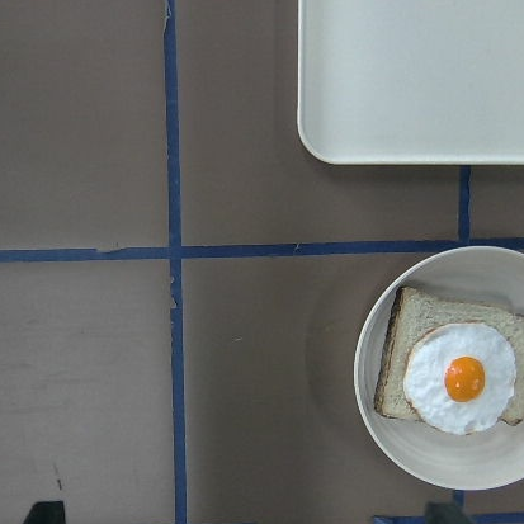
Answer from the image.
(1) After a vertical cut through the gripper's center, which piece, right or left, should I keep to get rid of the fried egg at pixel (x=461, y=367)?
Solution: Left
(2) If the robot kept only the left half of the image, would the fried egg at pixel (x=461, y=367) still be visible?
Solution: No
